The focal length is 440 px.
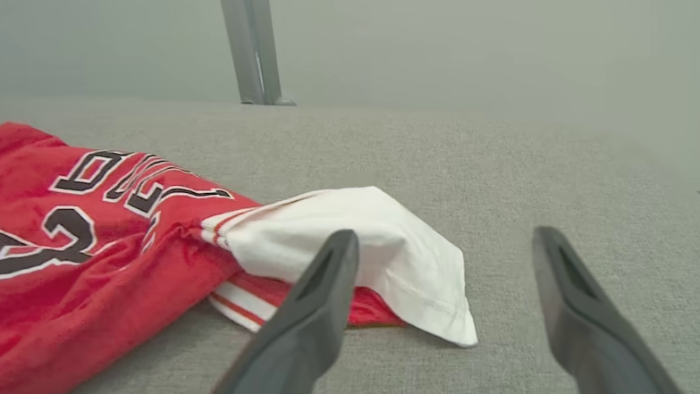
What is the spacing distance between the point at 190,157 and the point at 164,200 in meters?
0.127

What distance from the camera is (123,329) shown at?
0.700 ft

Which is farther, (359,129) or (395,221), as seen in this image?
(359,129)

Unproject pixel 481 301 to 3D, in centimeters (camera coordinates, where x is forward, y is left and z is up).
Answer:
(24.6, -7.6, -6.1)

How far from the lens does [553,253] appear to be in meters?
0.090

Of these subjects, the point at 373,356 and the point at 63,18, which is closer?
the point at 373,356

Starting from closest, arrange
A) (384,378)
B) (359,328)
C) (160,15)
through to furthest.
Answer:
(384,378)
(359,328)
(160,15)

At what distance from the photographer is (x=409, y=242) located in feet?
0.741

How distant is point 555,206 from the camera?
0.322m

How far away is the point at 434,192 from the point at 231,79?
0.595 meters

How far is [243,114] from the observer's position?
470 millimetres

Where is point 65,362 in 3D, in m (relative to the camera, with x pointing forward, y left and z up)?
(0.204, 0.119, -0.070)

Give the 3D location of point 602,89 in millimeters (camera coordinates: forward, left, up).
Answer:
(741, -456, 197)

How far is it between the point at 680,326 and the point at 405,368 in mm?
165

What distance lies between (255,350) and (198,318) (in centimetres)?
18.8

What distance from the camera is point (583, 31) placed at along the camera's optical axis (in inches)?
27.24

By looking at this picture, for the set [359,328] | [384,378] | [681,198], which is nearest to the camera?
[384,378]

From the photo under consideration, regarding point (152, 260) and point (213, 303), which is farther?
point (213, 303)

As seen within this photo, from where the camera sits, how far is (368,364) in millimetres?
221

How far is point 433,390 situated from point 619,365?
0.519 feet

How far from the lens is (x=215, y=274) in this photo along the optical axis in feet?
0.771

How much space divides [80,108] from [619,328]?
21.07 inches

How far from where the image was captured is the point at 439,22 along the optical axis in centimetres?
72.5
